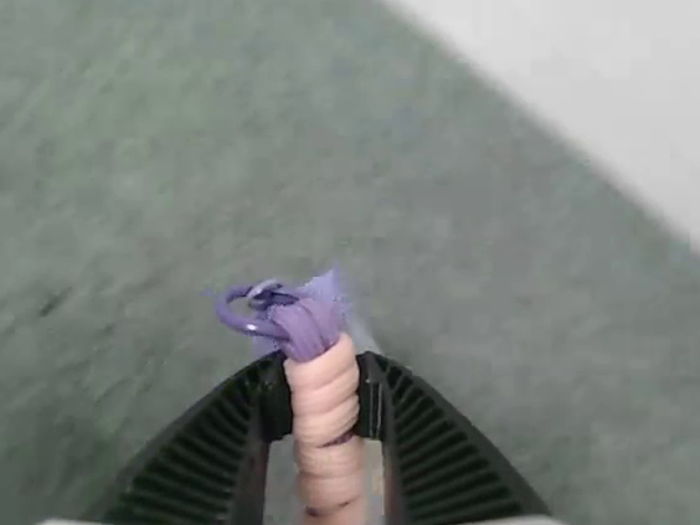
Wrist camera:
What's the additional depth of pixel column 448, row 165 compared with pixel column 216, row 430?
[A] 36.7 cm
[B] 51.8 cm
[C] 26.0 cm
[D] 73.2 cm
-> C
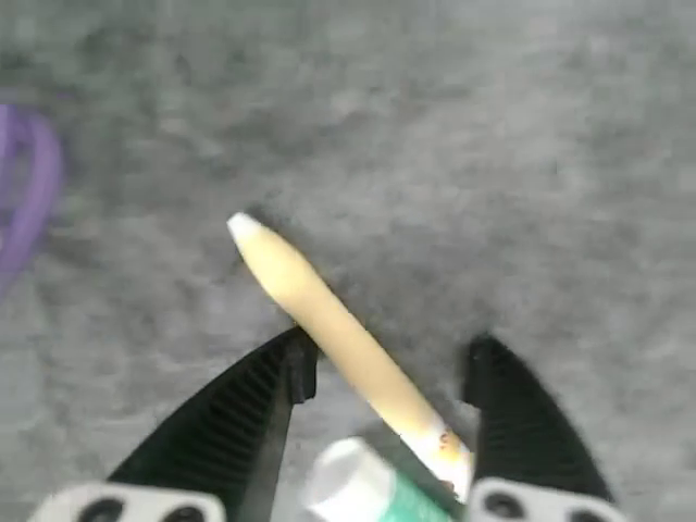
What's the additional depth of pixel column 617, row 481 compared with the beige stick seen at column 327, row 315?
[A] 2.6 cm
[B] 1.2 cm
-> A
